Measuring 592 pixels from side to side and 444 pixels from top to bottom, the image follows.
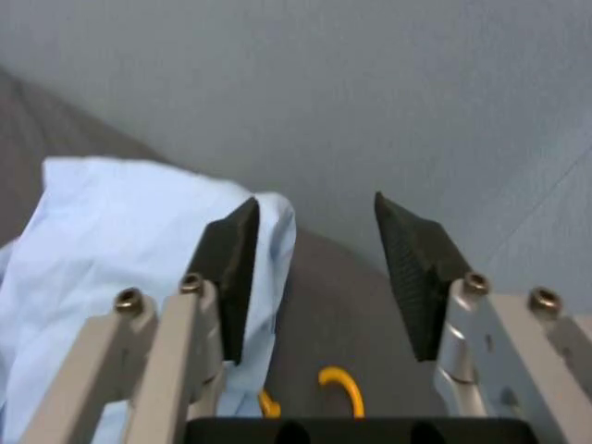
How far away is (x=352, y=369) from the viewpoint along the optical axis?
36.5 centimetres

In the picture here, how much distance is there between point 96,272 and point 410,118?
33.3 centimetres

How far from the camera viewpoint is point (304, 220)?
1.501ft

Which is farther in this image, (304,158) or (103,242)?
(304,158)

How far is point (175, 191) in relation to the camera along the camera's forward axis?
10.08 inches

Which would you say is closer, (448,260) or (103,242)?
(448,260)

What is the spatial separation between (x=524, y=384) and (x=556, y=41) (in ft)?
1.112

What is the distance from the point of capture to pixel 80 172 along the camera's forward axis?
276 millimetres

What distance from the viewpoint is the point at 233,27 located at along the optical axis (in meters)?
0.355

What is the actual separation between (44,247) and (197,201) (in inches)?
4.68

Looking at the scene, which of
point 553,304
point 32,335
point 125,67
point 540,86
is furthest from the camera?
point 125,67

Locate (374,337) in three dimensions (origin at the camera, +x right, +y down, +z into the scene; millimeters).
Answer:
(109, 114, 405)

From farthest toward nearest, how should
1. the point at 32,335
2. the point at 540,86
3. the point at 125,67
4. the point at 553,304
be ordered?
the point at 125,67 → the point at 540,86 → the point at 32,335 → the point at 553,304

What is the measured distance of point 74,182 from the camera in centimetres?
27.0

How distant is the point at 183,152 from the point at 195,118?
0.054 m

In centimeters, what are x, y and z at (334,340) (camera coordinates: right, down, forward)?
(5.2, 11.1, 38.1)

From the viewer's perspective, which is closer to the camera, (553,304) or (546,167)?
(553,304)

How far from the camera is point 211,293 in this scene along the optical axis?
8.9 cm

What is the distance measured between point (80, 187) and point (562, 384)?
12.87 inches

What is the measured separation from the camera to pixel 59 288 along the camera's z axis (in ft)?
0.714

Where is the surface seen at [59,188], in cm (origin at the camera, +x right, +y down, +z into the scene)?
(-21.0, -2.4, 26.7)

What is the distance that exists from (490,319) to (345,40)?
0.306m

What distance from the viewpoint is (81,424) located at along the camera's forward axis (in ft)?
0.198
